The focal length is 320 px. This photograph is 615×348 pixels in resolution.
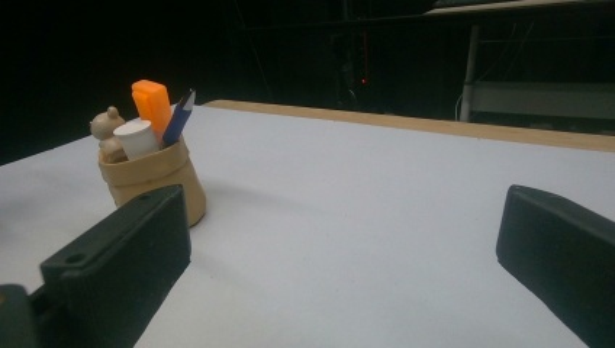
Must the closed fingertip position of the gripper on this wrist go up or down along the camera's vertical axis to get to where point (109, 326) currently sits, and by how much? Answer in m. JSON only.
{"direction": "down", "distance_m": 0.022}

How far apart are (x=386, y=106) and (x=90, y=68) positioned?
5.500 feet

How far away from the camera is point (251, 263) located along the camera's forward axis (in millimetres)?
235

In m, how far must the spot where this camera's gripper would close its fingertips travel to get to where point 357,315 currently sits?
0.11

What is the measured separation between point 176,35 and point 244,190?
1.24 meters

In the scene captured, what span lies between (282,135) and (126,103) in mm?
967

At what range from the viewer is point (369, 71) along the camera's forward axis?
213.8cm

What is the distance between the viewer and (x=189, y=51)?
1370mm

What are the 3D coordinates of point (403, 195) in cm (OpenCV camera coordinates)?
(8.8, 1.9, 28.9)

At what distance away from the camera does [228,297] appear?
0.685ft

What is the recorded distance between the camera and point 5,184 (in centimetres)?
41.2

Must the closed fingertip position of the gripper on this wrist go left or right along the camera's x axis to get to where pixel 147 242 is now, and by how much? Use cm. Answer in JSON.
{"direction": "left", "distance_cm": 4.4}

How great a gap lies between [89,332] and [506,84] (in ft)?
6.04

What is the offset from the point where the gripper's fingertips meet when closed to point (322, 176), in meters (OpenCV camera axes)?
(0.007, -0.004, 0.225)

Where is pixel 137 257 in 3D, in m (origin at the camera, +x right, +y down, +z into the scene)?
(-0.035, 0.017, 0.065)

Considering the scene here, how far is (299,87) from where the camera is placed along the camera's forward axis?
1608mm

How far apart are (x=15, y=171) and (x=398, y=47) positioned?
6.083 feet

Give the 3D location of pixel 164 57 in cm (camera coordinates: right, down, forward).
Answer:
(-57.8, -47.1, 126.7)

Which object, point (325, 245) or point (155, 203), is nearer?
point (155, 203)

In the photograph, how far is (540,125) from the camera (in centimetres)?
172.9

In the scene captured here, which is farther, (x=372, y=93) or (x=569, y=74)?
(x=372, y=93)

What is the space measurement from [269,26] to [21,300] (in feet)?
4.88

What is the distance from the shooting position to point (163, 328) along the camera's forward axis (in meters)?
0.19

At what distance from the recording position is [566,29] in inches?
58.18

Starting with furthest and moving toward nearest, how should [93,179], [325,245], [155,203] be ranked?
[93,179], [325,245], [155,203]

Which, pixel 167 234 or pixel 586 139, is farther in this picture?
pixel 586 139

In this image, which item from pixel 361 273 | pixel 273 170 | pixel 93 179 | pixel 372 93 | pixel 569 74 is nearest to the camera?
pixel 361 273
